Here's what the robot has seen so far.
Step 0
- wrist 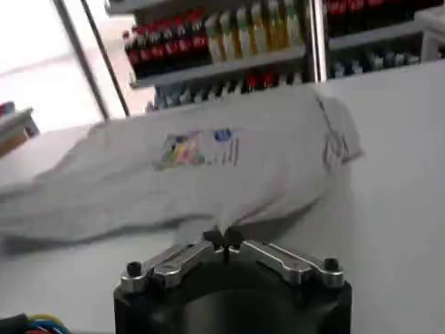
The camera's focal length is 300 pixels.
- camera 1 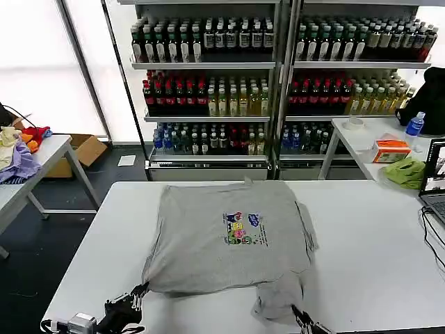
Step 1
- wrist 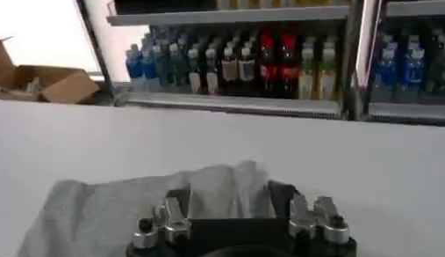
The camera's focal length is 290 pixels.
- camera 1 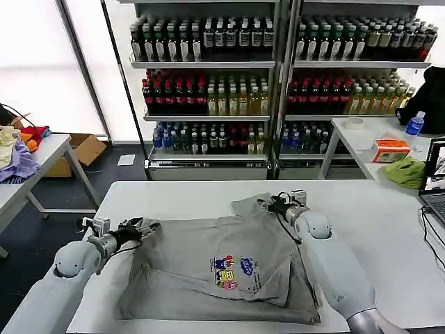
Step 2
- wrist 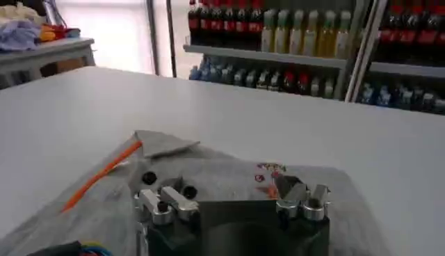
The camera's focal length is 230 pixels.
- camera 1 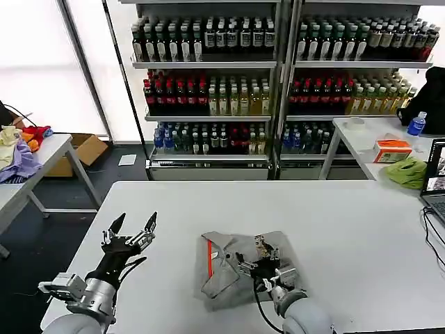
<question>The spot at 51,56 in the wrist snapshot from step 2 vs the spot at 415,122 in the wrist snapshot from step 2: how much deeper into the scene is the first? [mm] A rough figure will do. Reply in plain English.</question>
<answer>596mm.</answer>
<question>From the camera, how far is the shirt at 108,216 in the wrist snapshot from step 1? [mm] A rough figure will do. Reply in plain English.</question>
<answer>The depth is 198mm.</answer>
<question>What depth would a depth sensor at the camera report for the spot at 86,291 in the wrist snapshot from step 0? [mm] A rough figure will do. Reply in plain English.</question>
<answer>About 350mm from the camera.</answer>
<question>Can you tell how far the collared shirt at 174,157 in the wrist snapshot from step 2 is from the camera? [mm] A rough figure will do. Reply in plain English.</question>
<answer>Depth: 305mm.</answer>
